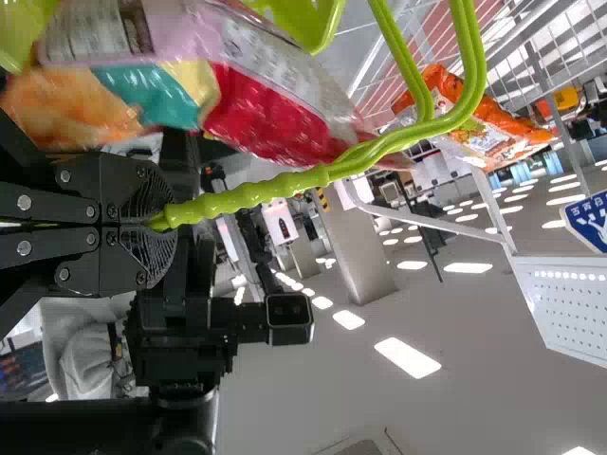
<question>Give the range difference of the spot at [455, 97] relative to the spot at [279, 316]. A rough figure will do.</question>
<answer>18 centimetres</answer>
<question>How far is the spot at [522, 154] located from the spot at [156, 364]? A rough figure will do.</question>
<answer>60 centimetres</answer>
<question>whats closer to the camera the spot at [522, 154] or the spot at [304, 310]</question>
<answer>the spot at [304, 310]</answer>
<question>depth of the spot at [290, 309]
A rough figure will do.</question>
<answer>37 centimetres</answer>
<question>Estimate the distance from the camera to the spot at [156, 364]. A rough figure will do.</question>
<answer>37 centimetres</answer>
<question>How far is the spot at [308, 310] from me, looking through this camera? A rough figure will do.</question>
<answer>37 centimetres</answer>
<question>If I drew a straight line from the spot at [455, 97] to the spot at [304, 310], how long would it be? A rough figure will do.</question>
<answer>39 centimetres</answer>
